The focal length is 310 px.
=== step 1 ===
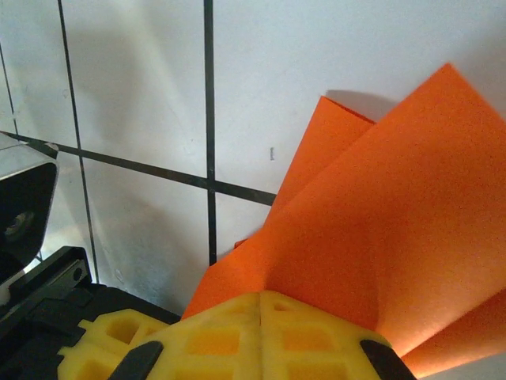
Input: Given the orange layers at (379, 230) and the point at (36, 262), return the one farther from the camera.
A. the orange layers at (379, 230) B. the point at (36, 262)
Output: B. the point at (36, 262)
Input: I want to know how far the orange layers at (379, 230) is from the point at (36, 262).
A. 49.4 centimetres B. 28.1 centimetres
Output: B. 28.1 centimetres
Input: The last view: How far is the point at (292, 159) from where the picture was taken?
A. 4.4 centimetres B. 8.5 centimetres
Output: B. 8.5 centimetres
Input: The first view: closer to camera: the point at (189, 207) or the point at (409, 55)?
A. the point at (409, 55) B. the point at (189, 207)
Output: A. the point at (409, 55)
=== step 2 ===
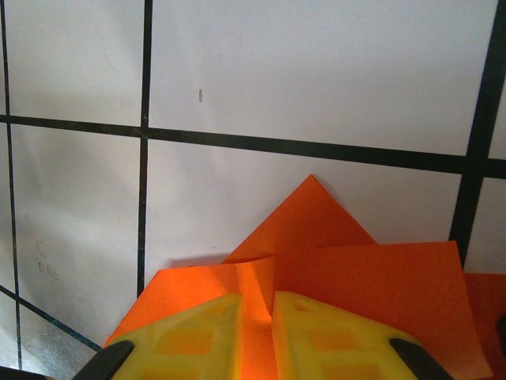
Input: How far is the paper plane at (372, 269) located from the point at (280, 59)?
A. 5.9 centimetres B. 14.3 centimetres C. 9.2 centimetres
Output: A. 5.9 centimetres
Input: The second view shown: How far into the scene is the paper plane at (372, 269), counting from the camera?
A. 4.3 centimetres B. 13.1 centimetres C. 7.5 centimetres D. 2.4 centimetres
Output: C. 7.5 centimetres
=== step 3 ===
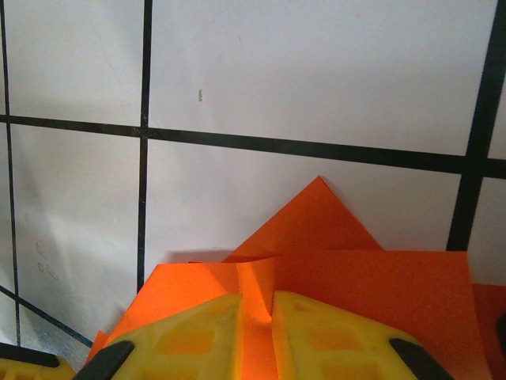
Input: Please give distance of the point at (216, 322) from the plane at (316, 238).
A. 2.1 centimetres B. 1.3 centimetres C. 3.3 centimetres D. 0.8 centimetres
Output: C. 3.3 centimetres
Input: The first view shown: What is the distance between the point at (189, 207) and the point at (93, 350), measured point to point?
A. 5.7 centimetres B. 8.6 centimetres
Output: A. 5.7 centimetres
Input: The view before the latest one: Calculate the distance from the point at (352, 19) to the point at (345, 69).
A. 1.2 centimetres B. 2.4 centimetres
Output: A. 1.2 centimetres
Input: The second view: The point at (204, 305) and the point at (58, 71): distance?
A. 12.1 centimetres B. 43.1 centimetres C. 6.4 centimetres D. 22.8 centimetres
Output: A. 12.1 centimetres
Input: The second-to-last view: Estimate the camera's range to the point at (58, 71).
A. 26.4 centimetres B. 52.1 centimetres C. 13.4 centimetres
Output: C. 13.4 centimetres
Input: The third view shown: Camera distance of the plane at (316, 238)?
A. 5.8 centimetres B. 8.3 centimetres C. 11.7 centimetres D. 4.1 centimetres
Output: B. 8.3 centimetres
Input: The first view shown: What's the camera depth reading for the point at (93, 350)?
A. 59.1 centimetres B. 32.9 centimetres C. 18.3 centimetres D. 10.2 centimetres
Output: D. 10.2 centimetres
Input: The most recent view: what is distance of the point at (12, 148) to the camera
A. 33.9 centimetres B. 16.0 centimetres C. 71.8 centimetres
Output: B. 16.0 centimetres
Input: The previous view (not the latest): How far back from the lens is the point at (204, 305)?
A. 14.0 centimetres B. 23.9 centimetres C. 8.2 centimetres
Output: C. 8.2 centimetres
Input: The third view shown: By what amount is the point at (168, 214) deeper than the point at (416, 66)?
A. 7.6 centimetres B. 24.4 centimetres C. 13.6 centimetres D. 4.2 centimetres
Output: D. 4.2 centimetres
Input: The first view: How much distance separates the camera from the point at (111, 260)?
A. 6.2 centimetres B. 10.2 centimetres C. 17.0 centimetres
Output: C. 17.0 centimetres
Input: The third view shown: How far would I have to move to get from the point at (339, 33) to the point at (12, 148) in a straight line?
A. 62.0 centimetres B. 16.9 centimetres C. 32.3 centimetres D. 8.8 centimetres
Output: B. 16.9 centimetres
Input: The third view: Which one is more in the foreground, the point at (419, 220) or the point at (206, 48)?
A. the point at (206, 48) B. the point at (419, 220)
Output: B. the point at (419, 220)
